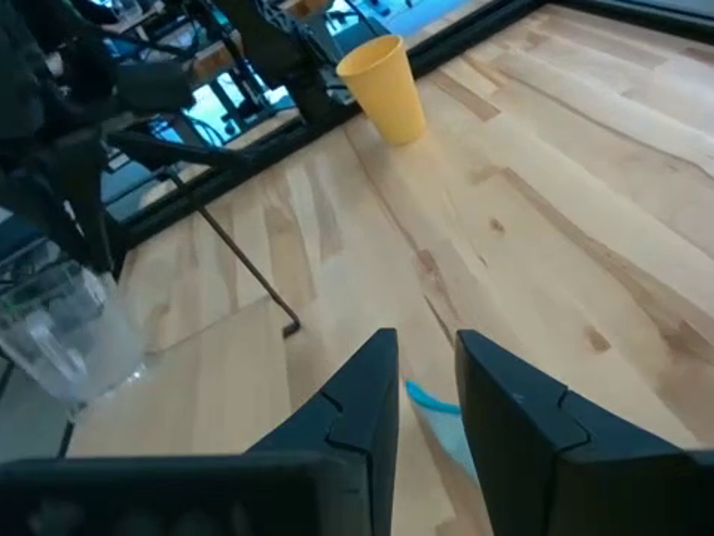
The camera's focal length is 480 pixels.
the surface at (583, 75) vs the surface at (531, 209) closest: The surface at (531, 209).
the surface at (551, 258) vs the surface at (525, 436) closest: The surface at (525, 436).
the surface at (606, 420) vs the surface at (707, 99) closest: The surface at (606, 420).
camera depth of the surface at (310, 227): 22.2 in.
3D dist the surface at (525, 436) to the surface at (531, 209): 14.7 in.
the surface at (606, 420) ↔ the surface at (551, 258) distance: 12.7 in.
